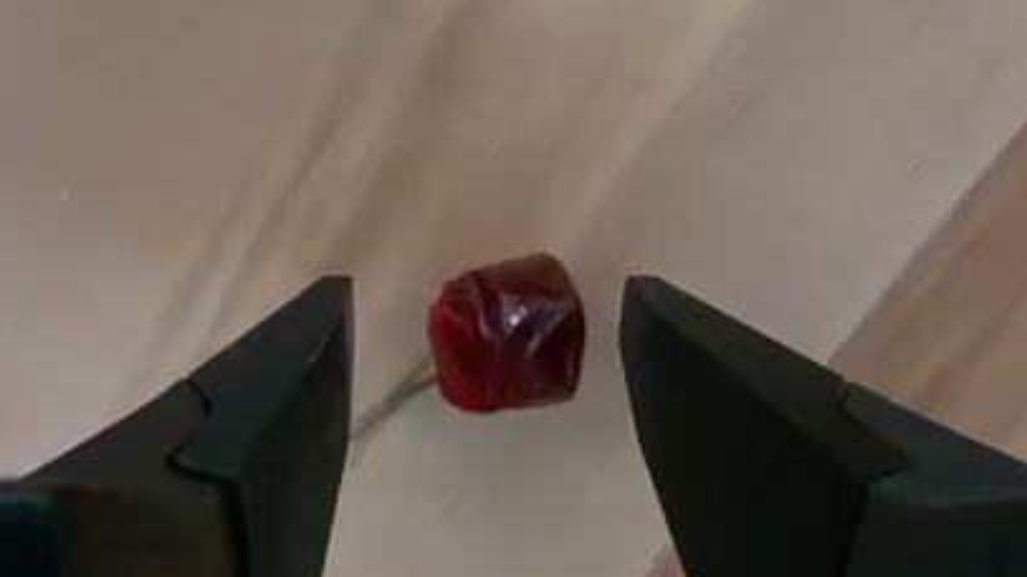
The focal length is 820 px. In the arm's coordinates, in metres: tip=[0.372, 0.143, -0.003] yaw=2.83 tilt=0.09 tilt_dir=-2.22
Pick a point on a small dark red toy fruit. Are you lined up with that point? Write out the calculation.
Small dark red toy fruit: pixel (504, 317)
Going straight down, the gripper lands at: (503, 319)
Offset right in the picture ≈ -0.001 m
Offset up in the picture ≈ 0.002 m
Picture right, in the arm's axes = (cos(yaw), sin(yaw)) = (cos(2.83), sin(2.83)) = (-0.952, 0.307)
Picture up, in the arm's axes = (-sin(yaw), cos(yaw)) = (-0.307, -0.952)
Move = offset right × picture right + offset up × picture up = -0.001 × (-0.952, 0.307) + 0.002 × (-0.307, -0.952) = (0.000, -0.002) m
Goal = tip + move = (0.372, 0.143) + (0.000, -0.002) = (0.372, 0.141) m
Length of the move = √(0.000² + (-0.002)²) = 0.002 m
Lined up (within 0.02 m)? 0.002 < 0.02, so yes
